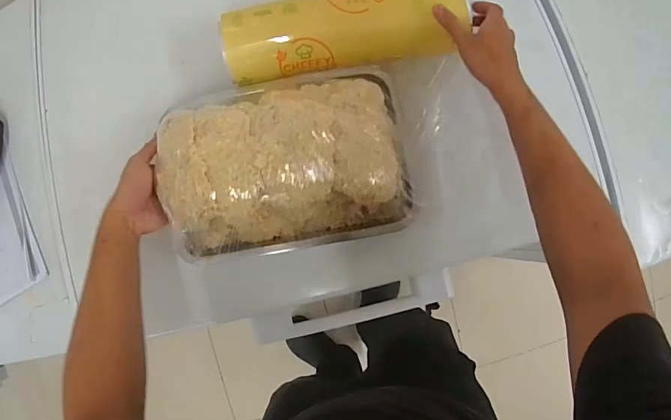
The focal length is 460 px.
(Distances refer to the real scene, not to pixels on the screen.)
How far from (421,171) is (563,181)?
22.9cm

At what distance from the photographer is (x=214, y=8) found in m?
0.640

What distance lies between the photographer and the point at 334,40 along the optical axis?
1.751ft

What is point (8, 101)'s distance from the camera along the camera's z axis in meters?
0.643

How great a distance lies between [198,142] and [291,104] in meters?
0.110

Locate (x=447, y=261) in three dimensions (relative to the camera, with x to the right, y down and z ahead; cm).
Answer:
(15.3, 6.8, 61.3)

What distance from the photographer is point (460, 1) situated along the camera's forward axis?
513mm

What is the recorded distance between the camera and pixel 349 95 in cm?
50.0

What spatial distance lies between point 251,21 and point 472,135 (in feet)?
1.061

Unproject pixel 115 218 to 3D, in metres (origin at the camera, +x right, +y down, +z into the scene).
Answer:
(-0.246, 0.007, 0.475)

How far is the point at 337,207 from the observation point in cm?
55.5

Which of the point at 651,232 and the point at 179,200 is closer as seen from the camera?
the point at 179,200

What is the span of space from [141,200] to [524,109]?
43.5cm

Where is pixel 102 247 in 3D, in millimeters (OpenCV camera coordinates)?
(-253, 39, 453)

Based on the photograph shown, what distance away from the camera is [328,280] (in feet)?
1.953

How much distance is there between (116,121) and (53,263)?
0.247 metres

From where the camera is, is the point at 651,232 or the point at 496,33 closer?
the point at 496,33

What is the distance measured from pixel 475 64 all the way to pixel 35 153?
2.186 feet

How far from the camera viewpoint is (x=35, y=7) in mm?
658

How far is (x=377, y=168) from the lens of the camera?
49.6 centimetres
